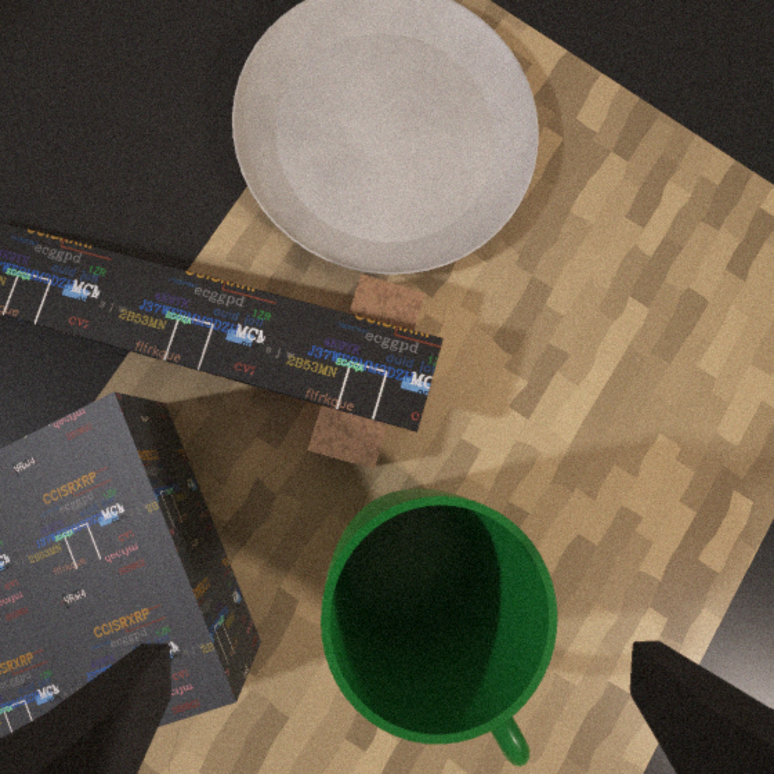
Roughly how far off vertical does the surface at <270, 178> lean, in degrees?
Approx. 65 deg.
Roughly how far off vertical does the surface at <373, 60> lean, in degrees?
Approx. 90 deg.
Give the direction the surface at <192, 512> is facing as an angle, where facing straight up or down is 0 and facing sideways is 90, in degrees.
Approx. 90 deg.
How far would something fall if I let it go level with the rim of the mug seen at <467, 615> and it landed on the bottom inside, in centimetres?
Approx. 9.8 cm.
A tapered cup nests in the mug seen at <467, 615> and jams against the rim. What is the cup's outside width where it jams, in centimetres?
Approx. 7.6 cm.
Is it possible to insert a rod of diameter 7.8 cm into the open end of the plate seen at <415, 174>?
Yes.
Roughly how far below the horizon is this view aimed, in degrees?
Approx. 83 deg.
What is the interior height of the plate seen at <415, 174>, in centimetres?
Approx. 1.1 cm.
